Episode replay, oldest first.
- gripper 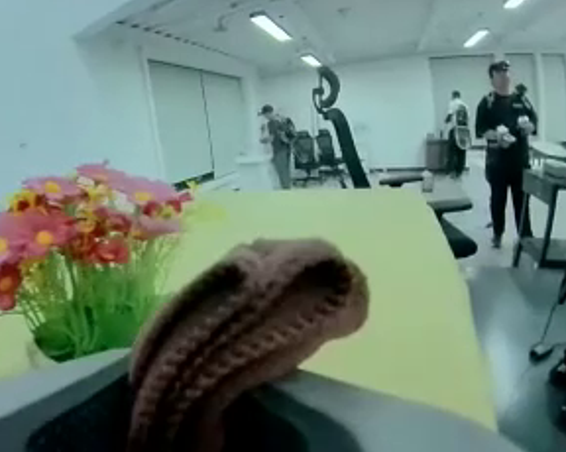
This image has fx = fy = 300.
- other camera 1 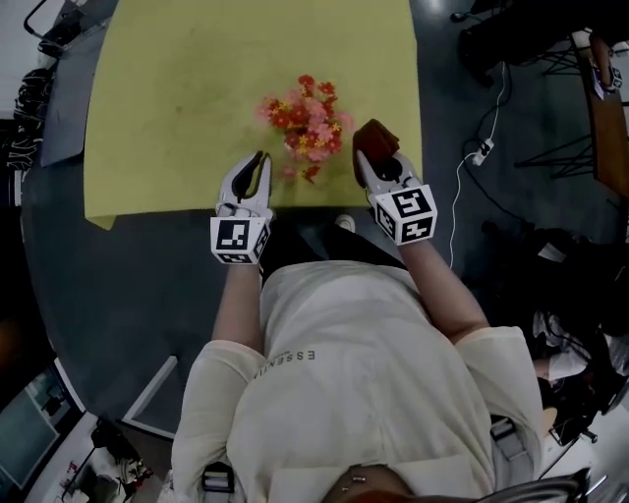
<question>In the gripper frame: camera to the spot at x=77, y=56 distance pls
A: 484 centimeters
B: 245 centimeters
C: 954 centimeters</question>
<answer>B</answer>
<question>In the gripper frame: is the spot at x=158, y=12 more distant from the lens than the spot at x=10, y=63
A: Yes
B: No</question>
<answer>A</answer>
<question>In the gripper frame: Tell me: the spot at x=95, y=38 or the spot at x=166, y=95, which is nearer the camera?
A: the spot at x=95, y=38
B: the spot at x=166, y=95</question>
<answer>A</answer>
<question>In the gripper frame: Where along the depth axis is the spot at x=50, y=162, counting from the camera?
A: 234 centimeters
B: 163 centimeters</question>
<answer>A</answer>
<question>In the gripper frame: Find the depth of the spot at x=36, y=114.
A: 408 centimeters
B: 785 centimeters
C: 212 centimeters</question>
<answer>C</answer>
